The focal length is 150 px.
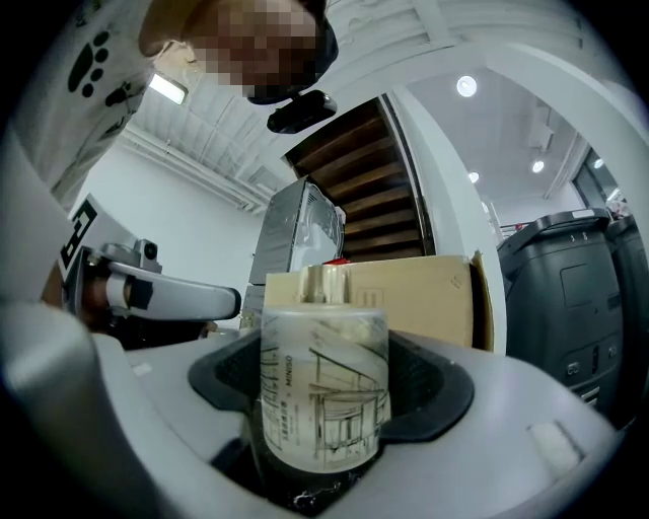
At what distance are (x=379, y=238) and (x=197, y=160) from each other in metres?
3.11

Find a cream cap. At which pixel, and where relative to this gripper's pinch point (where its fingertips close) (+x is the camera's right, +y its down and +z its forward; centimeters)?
(322, 284), offset (0.4, -3.5, -0.9)

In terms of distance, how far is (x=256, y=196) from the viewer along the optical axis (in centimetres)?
234.1

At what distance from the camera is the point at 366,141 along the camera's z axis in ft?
4.46

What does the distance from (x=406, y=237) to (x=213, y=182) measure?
2.82 meters

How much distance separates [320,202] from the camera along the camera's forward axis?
3.796ft

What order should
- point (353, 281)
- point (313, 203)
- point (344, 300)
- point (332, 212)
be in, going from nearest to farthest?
point (344, 300) < point (353, 281) < point (313, 203) < point (332, 212)

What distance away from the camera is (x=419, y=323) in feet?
0.67

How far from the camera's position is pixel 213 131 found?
4.545ft

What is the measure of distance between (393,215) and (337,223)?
868 mm

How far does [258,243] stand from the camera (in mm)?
1185

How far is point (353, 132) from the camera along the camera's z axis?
1.28 meters

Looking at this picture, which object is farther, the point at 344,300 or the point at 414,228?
the point at 414,228

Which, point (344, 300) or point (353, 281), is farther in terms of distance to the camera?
point (353, 281)

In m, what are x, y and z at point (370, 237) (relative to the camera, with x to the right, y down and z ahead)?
(0.607, -0.255, 2.095)

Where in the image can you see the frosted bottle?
(326, 396)

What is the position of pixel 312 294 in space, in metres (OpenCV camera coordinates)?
(-0.009, 0.025, 0.097)

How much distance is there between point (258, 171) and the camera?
1.93m

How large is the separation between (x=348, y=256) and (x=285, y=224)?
158.2 centimetres
